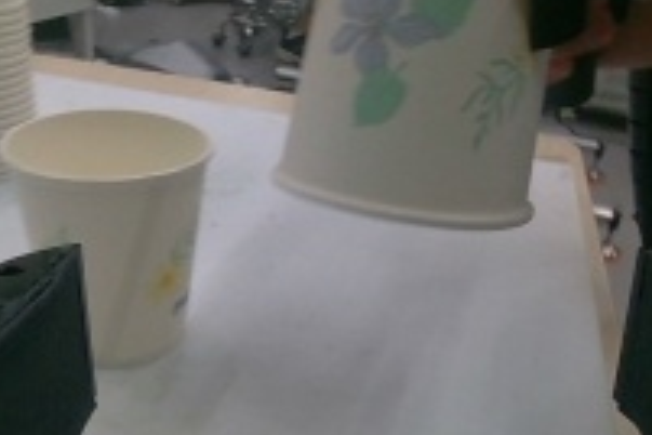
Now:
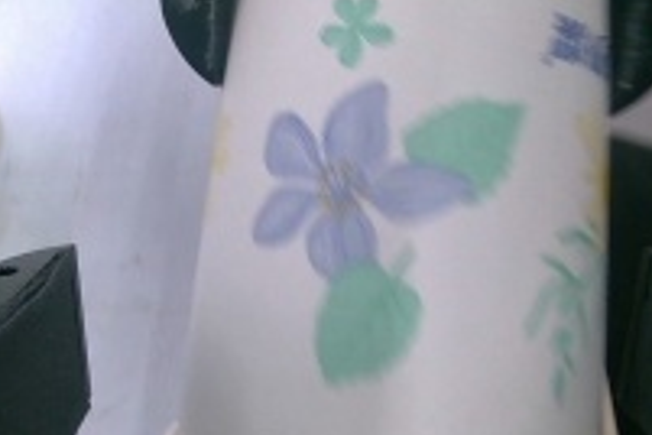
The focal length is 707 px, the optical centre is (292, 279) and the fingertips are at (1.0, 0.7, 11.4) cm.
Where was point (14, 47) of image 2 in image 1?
[211, 291]
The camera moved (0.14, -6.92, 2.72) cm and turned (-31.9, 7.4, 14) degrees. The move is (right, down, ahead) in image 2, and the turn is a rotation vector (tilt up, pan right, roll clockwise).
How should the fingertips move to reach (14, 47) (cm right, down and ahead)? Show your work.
Match in image 1: (211, 291)
Lens distortion: small
Corrected for the turn = (211, 291) rotated by (31.9, -7.4, -14) degrees = (46, -108)
Parallax in y = -108 - 47 = -155 px
Pixels from centre = -108 - 279 = -387 px
Depth = (focal length · move down - pixels from centre · move ahead) / parallax = (707 · (-6.92) - (-387) · 2.72) / (-155) = (-4892.44 - (-1052.64)) / (-155) = -3839.8 / (-155) = 24.8 cm
Right of the camera = (x - centre x) · depth / focal length = (14 - 292) · 24.8 / 707 = -9.8 cm
Down from the camera = (y - centre y) · depth / focal length = (47 - 279) · 24.8 / 707 = -8.1 cm
From the fingertips = (right, down, depth) - fingertips = (-9.8, -8.1, 24.8) - (1.0, 0.7, 11.4) = (-10.8, -8.8, 13.4) cm
Is that point where the fingertips would close? no
